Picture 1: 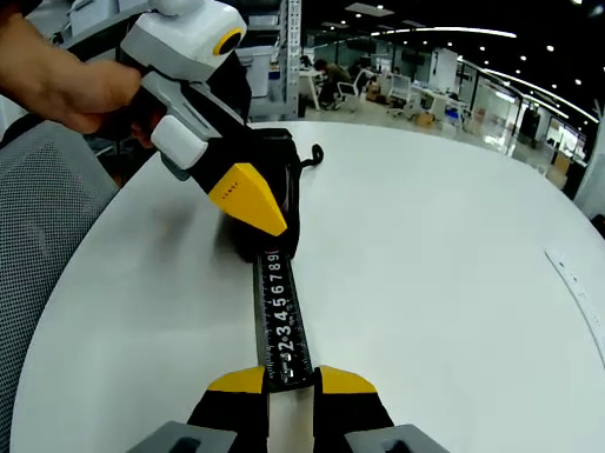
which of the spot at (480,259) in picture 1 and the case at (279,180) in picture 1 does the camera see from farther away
the spot at (480,259) in picture 1
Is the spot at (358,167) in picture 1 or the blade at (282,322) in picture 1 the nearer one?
the blade at (282,322) in picture 1
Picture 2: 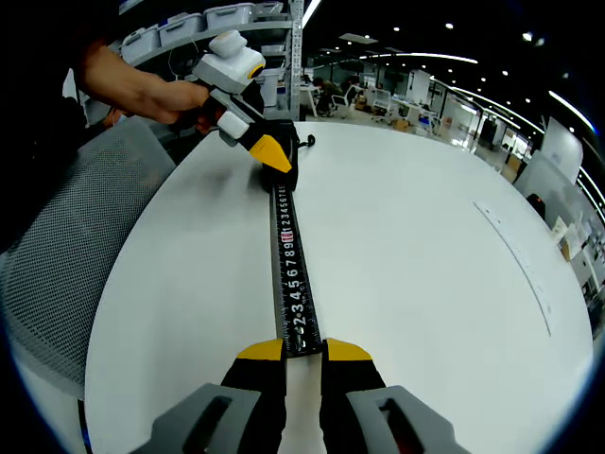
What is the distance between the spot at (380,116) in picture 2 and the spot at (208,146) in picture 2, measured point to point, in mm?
approximately 4419 mm
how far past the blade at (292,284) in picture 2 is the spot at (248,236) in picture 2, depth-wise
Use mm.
approximately 50 mm
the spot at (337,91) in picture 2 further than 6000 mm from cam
no
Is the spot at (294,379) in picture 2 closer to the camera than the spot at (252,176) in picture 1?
yes
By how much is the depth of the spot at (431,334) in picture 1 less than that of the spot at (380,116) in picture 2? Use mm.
3381 mm
